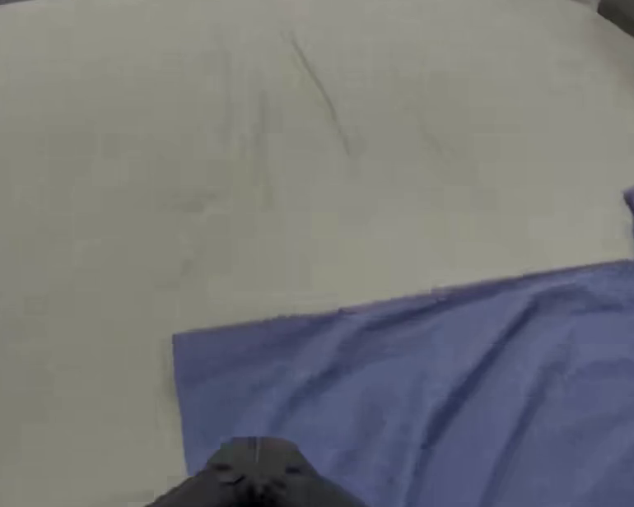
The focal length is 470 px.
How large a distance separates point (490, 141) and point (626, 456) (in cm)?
40.4

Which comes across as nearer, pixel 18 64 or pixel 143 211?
pixel 143 211

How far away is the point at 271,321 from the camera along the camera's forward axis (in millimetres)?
374

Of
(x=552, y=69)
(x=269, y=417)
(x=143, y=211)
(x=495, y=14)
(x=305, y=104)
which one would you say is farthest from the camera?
(x=495, y=14)

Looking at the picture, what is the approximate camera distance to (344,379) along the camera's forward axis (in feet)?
1.126

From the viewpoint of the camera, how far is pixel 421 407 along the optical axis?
1.086 ft

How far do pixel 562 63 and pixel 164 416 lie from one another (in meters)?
0.892

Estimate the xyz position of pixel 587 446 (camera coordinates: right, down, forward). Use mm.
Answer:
(216, 150, 313)

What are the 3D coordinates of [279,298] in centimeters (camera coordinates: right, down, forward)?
(-3.1, 3.8, 39.0)

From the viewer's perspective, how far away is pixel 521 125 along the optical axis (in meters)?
0.607

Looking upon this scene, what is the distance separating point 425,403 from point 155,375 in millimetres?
204

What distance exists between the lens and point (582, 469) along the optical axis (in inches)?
11.81

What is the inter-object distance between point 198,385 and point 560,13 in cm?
124.9

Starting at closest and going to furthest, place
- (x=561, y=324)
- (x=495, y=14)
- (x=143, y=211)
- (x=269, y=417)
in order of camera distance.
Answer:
(x=269, y=417)
(x=561, y=324)
(x=143, y=211)
(x=495, y=14)

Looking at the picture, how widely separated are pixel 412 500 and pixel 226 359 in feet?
0.559

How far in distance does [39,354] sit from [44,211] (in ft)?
0.586

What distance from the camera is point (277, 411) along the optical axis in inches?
12.66

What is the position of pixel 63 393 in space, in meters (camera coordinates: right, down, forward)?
(-0.191, 0.109, 0.313)

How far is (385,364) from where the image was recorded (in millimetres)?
355

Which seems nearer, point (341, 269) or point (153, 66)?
point (341, 269)

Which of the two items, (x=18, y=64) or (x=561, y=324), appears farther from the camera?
(x=18, y=64)

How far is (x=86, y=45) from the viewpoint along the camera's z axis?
72.2 cm

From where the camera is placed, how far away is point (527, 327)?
1.267 ft
